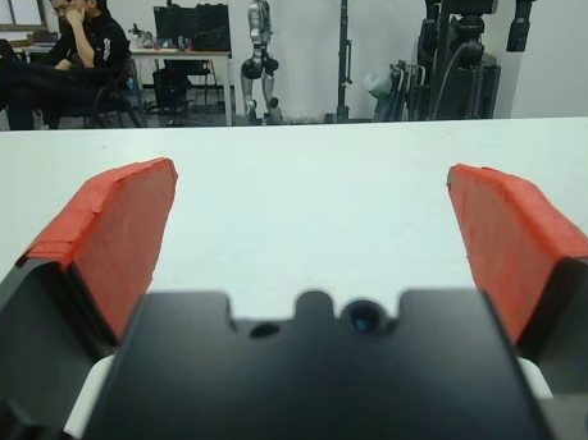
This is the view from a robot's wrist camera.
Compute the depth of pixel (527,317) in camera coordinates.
I'd say 8.2 cm.
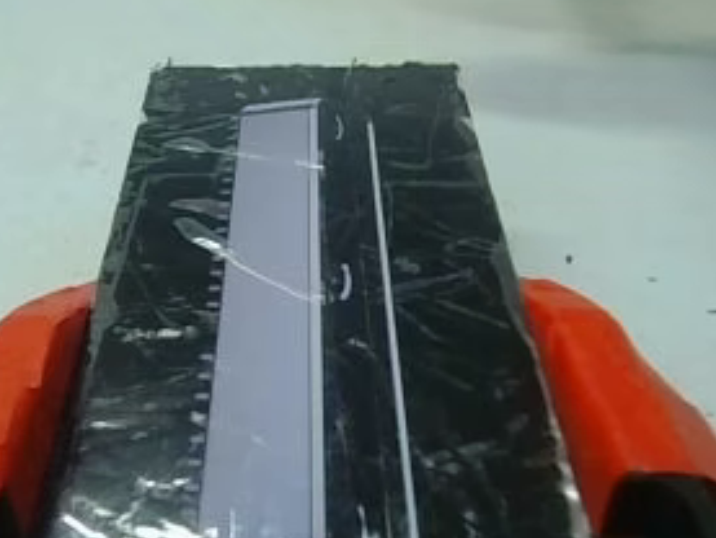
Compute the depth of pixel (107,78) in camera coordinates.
I'd say 22.3 cm.
